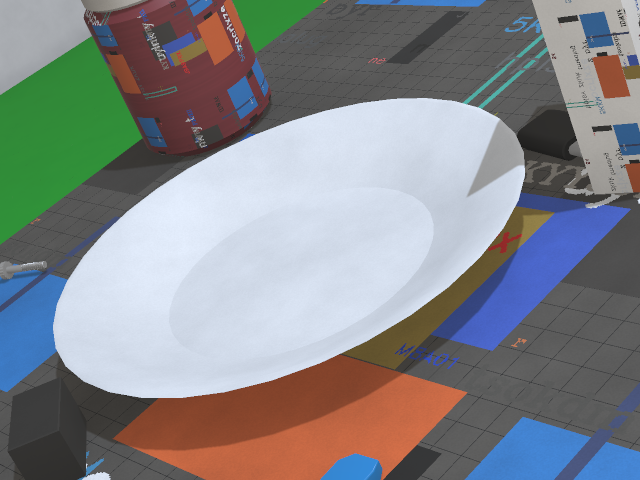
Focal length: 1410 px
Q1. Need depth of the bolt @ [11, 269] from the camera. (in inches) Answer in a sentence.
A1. The bolt @ [11, 269] is at a depth of 29.7 inches.

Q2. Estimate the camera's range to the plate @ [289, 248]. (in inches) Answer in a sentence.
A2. The camera sees the plate @ [289, 248] at a depth of 26.2 inches.

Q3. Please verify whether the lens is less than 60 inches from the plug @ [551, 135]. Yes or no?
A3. yes

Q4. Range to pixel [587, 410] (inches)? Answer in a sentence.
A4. Looking through the camera, pixel [587, 410] is about 19.5 inches away.

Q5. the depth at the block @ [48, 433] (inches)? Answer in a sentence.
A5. The scene depth at the block @ [48, 433] is 22.3 inches.

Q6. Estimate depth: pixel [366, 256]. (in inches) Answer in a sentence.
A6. The distance between the lens and pixel [366, 256] is 24.9 inches.

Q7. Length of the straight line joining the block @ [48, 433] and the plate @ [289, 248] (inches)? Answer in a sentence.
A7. The distance of the block @ [48, 433] from the plate @ [289, 248] is about 6.1 inches.

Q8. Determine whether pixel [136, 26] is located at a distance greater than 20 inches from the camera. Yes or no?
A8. yes

